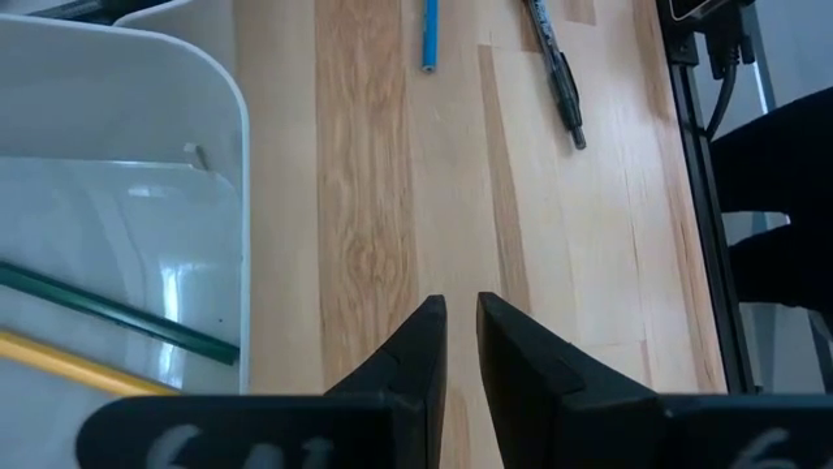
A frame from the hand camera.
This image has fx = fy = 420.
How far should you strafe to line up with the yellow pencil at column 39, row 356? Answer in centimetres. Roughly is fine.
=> Around 14 centimetres to the left.
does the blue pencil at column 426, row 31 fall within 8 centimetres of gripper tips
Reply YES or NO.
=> NO
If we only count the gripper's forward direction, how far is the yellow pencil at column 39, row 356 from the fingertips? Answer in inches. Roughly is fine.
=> 1 inch along the approach axis.
